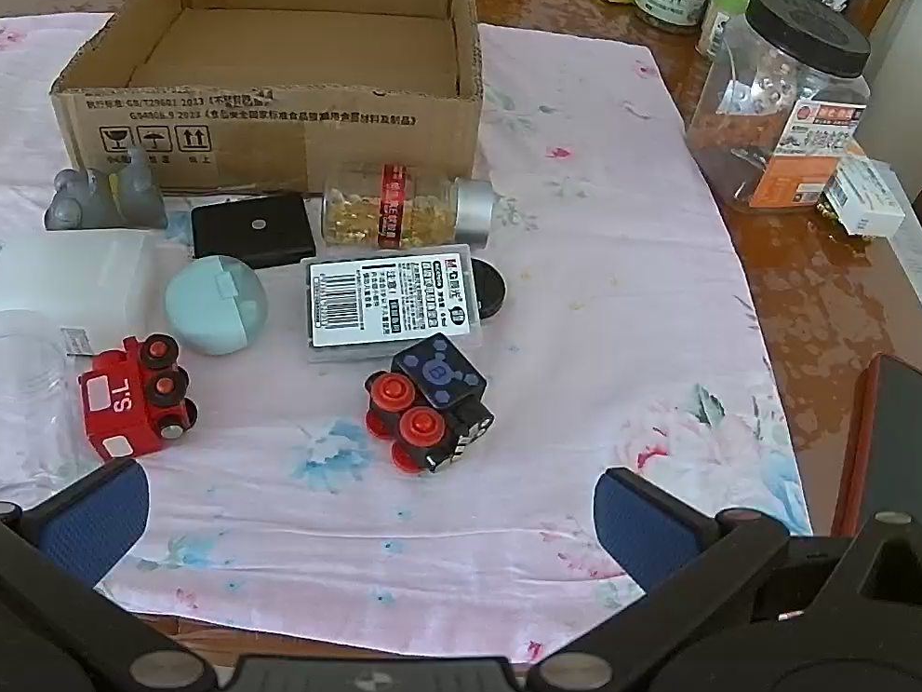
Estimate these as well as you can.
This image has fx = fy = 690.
If the image is covered over from the top downward, is the pill bottle near (407, 210) hidden before the black toy car near (430, 415)?
Yes

Would the black case near (253, 229) mostly fit inside a crop of the image's left half?
Yes

When adding a border on one side to centre the red case near (909, 453), which side is left without a border, left or right?
Left

Does a leftward nudge carry the red toy train near (137, 397) away from the centre or toward the centre of the image?
Away from the centre

Would someone who claims the black case near (253, 229) lies left of the image centre be mistaken?
No

If a caption for this image read 'the red toy train near (137, 397) is on the left, the black toy car near (430, 415) is on the right', would the caption contain an error?
No

